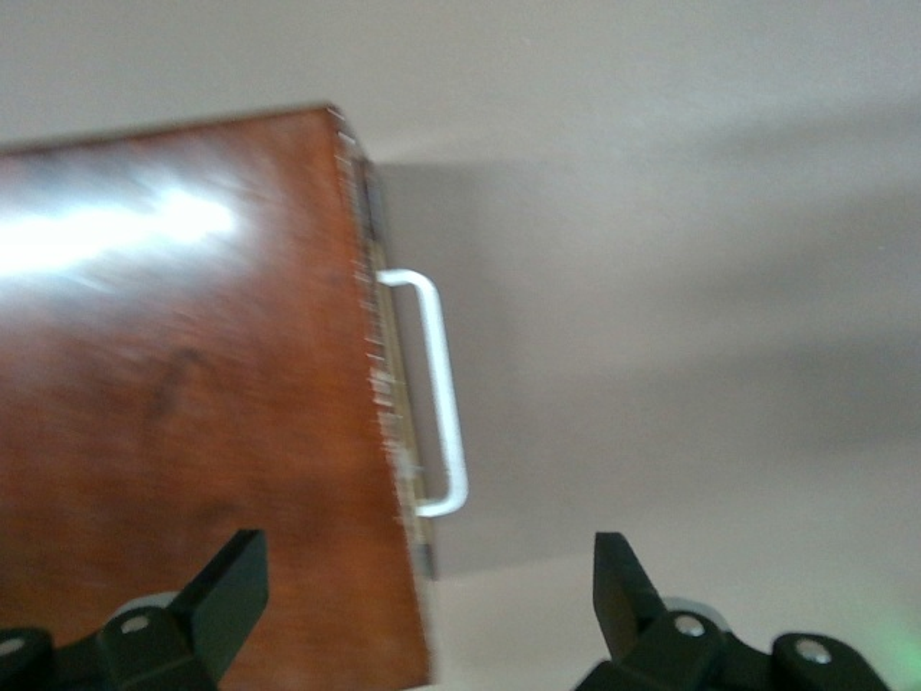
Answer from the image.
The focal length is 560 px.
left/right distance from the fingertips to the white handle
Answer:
2 cm left
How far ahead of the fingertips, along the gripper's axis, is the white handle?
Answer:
About 36 cm
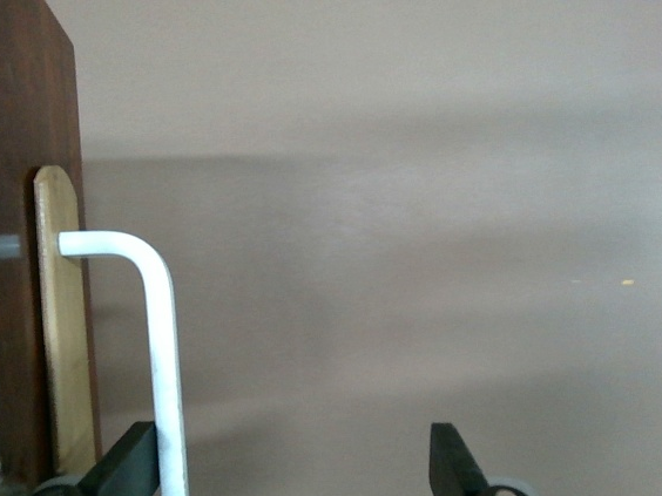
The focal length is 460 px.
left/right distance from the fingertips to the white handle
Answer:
7 cm left
